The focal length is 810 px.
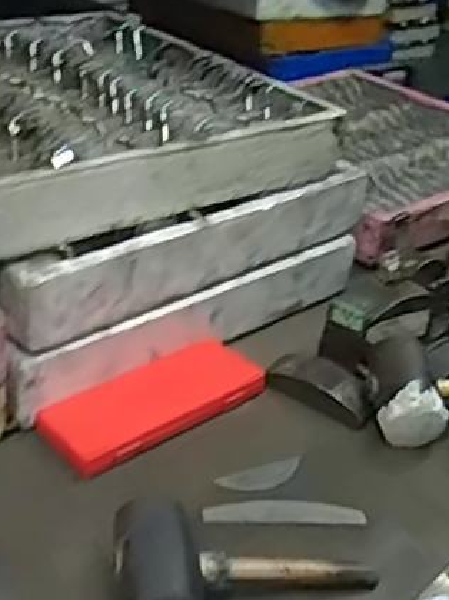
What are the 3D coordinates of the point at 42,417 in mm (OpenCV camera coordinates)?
(-190, 123, 839)

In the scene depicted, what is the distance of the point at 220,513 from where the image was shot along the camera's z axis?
0.79 metres

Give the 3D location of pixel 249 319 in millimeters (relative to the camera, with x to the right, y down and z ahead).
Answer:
(31, 25, 1041)

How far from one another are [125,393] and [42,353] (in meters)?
0.11

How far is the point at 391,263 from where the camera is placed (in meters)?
1.11

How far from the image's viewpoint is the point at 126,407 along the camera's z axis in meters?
0.87

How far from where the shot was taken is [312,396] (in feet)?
3.08

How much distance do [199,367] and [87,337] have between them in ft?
0.48

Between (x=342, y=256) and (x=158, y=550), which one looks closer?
(x=158, y=550)

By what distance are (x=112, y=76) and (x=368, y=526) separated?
65.8cm

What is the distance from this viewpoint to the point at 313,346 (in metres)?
1.03

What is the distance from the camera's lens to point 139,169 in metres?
0.85

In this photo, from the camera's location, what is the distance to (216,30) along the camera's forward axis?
2274 millimetres

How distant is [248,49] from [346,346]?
4.733ft

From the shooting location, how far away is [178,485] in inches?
31.93

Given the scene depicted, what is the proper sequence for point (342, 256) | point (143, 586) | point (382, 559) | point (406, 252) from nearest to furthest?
point (143, 586) → point (382, 559) → point (342, 256) → point (406, 252)

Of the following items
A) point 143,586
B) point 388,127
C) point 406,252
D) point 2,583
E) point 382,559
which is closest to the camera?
point 143,586

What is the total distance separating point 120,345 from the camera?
0.92 meters

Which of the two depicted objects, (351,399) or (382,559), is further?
(351,399)

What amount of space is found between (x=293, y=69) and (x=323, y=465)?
1625 mm

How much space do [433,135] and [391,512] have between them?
1025 millimetres

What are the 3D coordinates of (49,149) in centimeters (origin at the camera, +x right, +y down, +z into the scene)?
(-19.1, -16.4, 88.2)

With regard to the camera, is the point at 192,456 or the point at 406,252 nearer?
the point at 192,456
